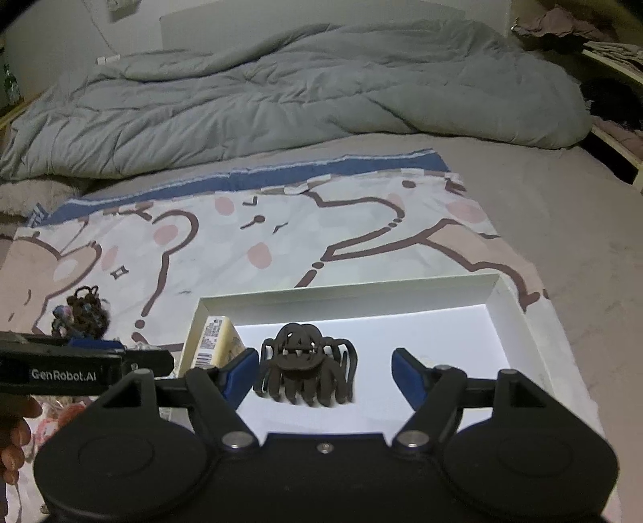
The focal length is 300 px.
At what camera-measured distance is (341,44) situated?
692 mm

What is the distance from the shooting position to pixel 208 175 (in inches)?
21.07

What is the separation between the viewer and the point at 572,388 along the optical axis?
0.214 meters

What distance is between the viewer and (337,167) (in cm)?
51.7

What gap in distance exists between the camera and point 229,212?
43.7cm

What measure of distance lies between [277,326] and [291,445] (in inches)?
10.02

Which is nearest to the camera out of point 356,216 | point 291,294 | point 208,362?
point 208,362

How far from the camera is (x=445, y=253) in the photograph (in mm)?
359

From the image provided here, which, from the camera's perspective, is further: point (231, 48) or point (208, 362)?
point (231, 48)

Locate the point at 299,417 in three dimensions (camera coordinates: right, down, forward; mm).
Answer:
(-25, 121, 244)

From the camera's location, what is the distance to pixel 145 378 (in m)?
0.074

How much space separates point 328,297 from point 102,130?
2.274 feet

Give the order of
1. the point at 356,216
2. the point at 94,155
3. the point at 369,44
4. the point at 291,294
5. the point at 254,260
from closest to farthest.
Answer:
the point at 291,294
the point at 254,260
the point at 356,216
the point at 94,155
the point at 369,44

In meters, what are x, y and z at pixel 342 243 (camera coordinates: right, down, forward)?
(0.020, -0.047, 0.387)

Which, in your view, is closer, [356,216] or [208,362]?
[208,362]

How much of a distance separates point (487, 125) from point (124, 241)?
83.1 cm

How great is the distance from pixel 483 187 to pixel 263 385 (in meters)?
0.497

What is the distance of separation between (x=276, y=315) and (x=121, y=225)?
0.350 m

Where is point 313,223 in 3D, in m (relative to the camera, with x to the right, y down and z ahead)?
(-0.020, -0.079, 0.412)

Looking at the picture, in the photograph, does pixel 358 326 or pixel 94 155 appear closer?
pixel 358 326

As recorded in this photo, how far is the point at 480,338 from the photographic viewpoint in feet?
0.935

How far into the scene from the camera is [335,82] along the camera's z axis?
57.9cm

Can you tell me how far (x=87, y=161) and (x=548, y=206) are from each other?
1005 millimetres
